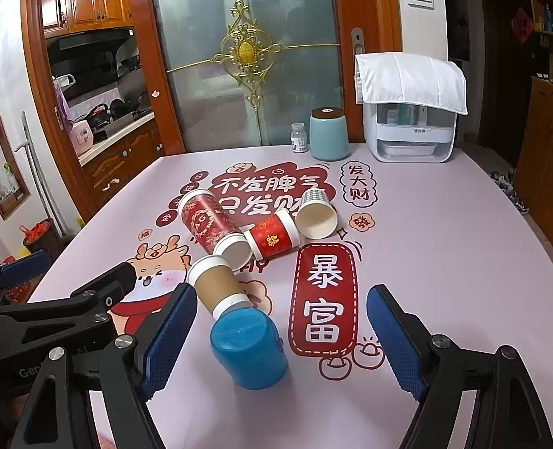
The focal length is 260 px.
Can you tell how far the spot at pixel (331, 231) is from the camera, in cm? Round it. 45 cm
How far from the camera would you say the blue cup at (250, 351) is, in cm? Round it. 22 cm
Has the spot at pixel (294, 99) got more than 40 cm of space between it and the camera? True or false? true
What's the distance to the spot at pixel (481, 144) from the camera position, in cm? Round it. 239 cm
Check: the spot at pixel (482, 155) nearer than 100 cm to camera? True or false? false
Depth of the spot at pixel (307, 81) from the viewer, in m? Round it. 0.75 m
